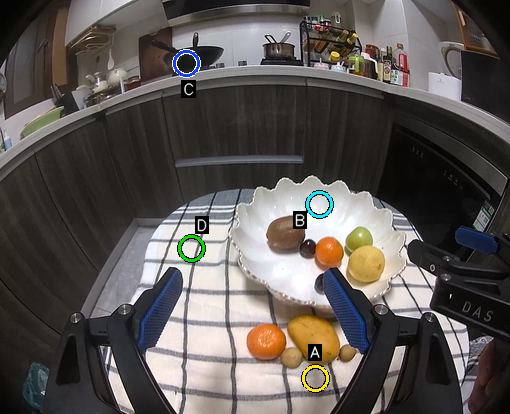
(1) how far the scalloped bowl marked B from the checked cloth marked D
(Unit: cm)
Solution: ~26.5 centimeters
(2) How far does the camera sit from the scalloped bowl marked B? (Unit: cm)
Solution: 38.5 centimeters or so.
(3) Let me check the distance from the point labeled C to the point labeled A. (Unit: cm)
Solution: Around 116.3 centimeters.
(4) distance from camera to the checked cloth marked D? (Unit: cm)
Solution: 34.3 centimeters, roughly.
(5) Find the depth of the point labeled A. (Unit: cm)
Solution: The point labeled A sits about 16.2 centimeters away.
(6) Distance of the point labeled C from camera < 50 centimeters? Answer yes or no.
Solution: No
